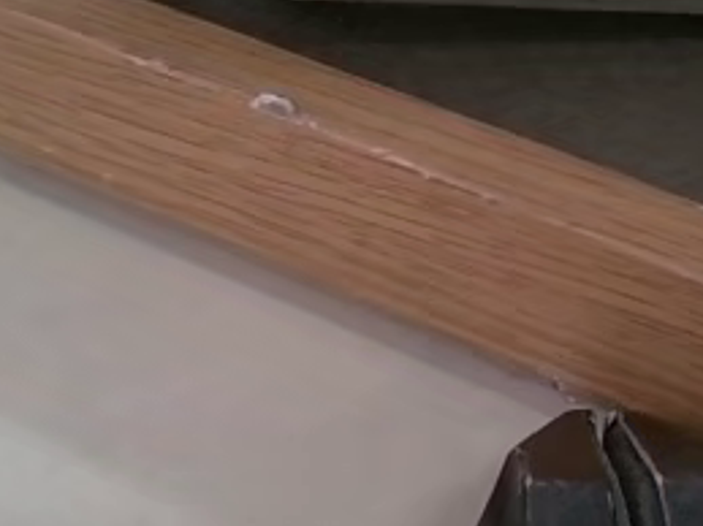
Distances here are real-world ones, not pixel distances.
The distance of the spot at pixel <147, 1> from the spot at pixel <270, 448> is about 45 mm.
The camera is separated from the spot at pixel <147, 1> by 111 mm.
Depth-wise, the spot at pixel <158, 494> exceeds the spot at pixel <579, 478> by 23 mm.
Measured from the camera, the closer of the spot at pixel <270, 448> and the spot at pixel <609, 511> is the spot at pixel <609, 511>.
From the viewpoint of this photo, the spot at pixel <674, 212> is 88 mm away.
